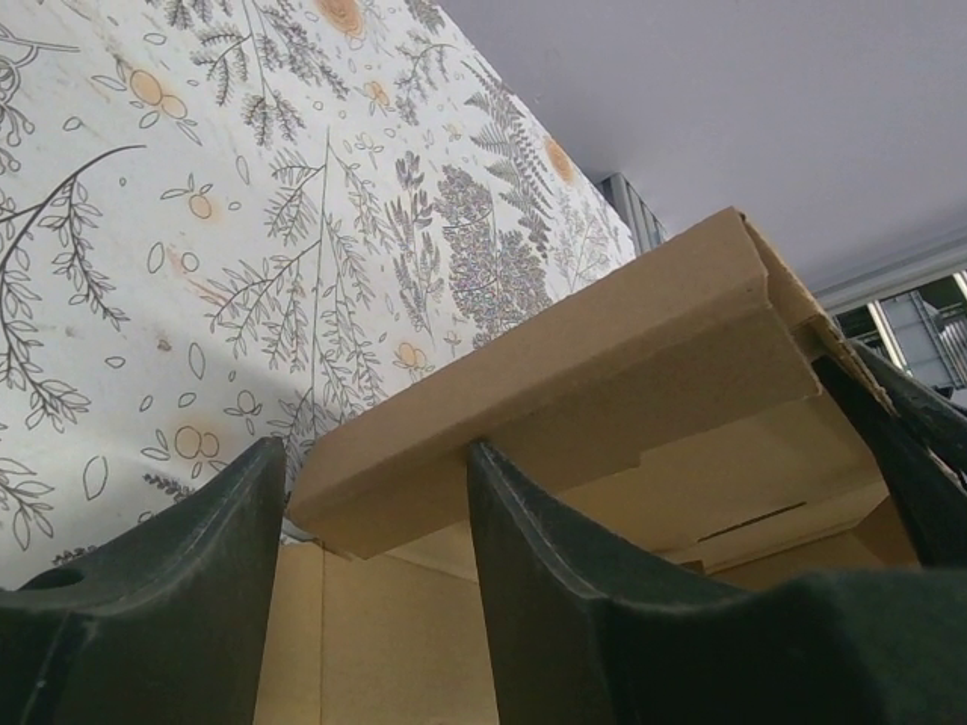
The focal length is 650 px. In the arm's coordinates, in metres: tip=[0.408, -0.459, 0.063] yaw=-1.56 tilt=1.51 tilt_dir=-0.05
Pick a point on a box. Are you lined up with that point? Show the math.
Box: pixel (650, 399)
Where the gripper would land if it went straight down: (252, 512)
Gap right in the picture ~ 0.026 m
Gap up in the picture ~ 0.002 m
Picture right, in the arm's axes = (cos(yaw), sin(yaw)) = (cos(-1.56), sin(-1.56)) = (0.011, -1.000)
Picture up, in the arm's axes = (-sin(yaw), cos(yaw)) = (1.000, 0.011)
Move = gap right * picture right + gap up * picture up = 0.026 * (0.011, -1.000) + 0.002 * (1.000, 0.011) = (0.002, -0.026) m
Goal = tip + move = (0.408, -0.459) + (0.002, -0.026) = (0.410, -0.485) m
Distance to move = sqrt(0.002**2 + (-0.026)**2) = 0.026 m
Lined up (within 0.02 m)? 0.026 >= 0.02, so no
